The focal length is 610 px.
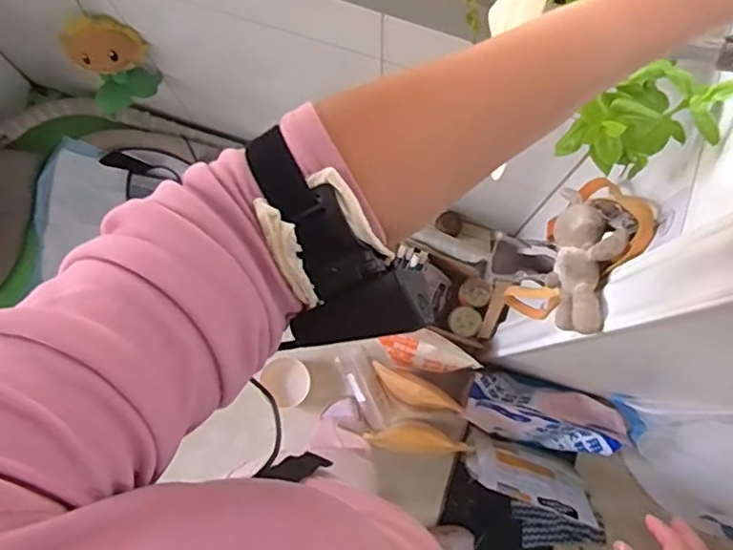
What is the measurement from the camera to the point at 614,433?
1.128m

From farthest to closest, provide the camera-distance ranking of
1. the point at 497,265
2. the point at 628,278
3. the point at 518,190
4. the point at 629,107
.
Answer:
1. the point at 518,190
2. the point at 497,265
3. the point at 628,278
4. the point at 629,107

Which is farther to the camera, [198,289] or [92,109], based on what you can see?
[92,109]

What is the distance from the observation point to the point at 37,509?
19.0cm

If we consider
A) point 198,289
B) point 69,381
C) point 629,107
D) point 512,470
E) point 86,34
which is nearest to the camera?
point 69,381

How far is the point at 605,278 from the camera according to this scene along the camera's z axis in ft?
2.028

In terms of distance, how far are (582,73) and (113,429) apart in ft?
0.818

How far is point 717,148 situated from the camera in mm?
490

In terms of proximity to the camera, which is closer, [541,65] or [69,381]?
[69,381]

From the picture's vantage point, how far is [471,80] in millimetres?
282

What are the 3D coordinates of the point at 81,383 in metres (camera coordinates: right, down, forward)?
(-0.101, 0.038, 0.217)

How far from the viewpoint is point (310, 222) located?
283 mm

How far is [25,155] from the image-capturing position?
56.39 inches

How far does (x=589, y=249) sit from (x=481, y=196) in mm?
797

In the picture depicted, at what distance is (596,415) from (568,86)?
1007 millimetres

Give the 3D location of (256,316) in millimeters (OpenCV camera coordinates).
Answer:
(-50, 19, 276)

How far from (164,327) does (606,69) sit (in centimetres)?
22.6

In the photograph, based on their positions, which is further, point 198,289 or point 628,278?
point 628,278

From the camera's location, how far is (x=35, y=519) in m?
0.188

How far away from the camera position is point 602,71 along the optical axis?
11.07 inches

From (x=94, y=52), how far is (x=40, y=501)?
1.047 metres

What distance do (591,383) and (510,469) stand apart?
0.742ft

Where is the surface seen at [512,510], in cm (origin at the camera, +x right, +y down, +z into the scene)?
(30.8, 49.8, 129.5)
